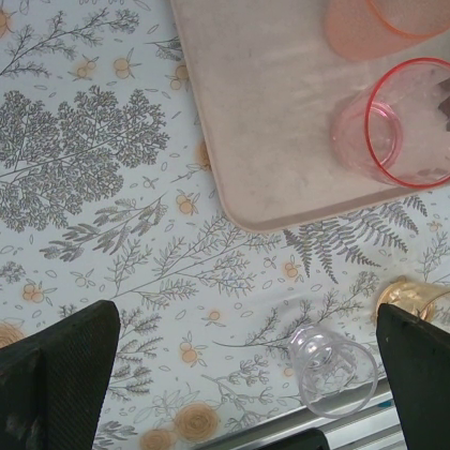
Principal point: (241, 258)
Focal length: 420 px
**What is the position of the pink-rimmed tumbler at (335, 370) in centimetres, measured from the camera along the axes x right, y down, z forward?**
(8.7, 10.5, 39.2)

